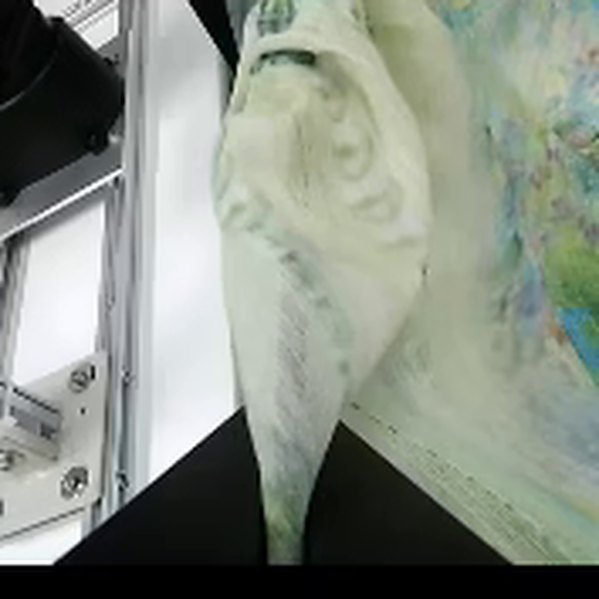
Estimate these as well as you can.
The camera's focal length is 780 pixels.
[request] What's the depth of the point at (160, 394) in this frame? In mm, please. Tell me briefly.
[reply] Roughly 487 mm.
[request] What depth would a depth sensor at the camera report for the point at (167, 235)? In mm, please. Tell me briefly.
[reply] Maybe 565 mm.
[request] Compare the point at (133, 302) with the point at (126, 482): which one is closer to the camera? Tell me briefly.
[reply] The point at (126, 482) is the nearer one.
